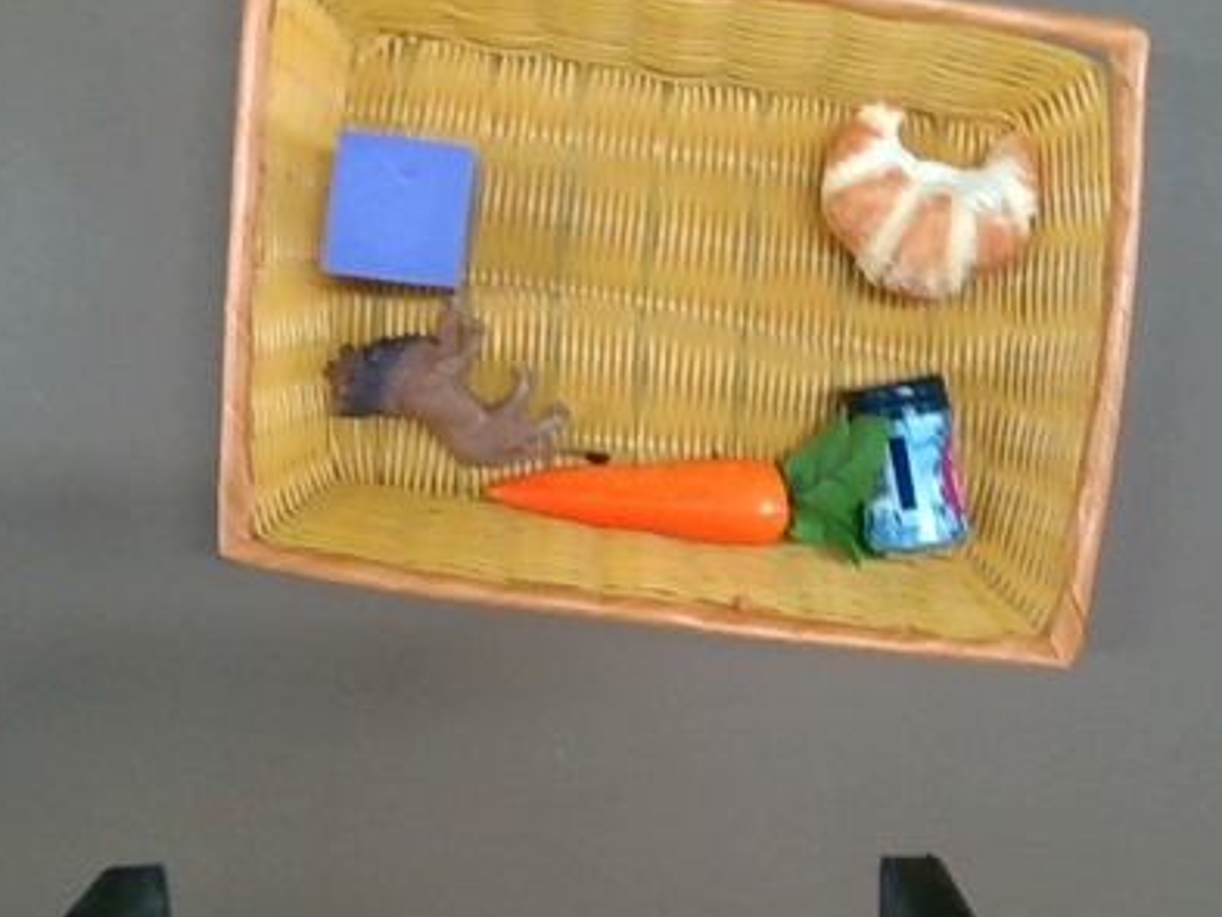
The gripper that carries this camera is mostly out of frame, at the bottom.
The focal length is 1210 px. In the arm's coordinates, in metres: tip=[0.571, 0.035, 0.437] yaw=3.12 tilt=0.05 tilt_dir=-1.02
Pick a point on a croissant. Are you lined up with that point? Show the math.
Croissant: at (925, 225)
Spot straight below the gripper: (603, 502)
Gap right in the image ≈ 0.146 m
Gap up in the image ≈ 0.126 m
Image right, in the arm's axes = (cos(yaw), sin(yaw)) = (cos(3.12), sin(3.12)) = (-1.000, 0.022)
Image up, in the arm's axes = (-sin(yaw), cos(yaw)) = (-0.022, -1.000)
Move = gap right · image right + gap up · image up = 0.146 · (-1.000, 0.022) + 0.126 · (-0.022, -1.000) = (-0.149, -0.123) m
New position = tip + move = (0.571, 0.035) + (-0.149, -0.123) = (0.422, -0.088) m
Length of the move = √((-0.149)² + (-0.123)²) = 0.193 m
Lined up (within 0.02 m)? 0.193 ≥ 0.02, so no
